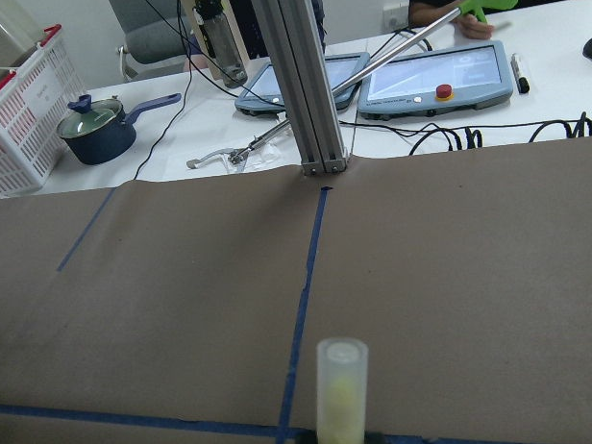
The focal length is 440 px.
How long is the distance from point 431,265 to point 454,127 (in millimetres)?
424

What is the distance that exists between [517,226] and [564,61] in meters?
0.581

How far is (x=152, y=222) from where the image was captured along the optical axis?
704 mm

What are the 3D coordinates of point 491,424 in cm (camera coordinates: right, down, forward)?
(16.4, 17.0, 37.1)

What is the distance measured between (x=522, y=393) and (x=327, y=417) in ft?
0.995

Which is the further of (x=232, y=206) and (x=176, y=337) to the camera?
(x=232, y=206)

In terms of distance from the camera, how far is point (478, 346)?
42.1cm

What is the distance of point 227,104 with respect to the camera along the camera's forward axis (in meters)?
1.155

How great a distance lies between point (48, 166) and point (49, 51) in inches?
12.66

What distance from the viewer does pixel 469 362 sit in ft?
1.354

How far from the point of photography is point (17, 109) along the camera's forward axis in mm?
1031

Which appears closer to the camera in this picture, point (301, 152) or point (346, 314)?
point (346, 314)

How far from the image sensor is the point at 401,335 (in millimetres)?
451

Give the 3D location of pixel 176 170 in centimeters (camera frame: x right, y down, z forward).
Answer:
(-26.5, -11.4, 98.9)

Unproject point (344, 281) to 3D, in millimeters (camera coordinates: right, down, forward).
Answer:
(57, 69, 520)

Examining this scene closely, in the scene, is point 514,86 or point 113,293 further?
point 514,86

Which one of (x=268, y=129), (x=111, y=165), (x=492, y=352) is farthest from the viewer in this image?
(x=111, y=165)

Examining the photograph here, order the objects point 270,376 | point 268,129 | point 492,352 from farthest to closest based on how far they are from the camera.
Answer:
point 268,129 > point 270,376 > point 492,352

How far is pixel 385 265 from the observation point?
0.520 m

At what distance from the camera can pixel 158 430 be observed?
0.449 meters

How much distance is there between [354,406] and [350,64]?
1.024m

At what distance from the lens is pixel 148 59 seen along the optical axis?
233.7cm

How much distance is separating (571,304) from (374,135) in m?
0.529
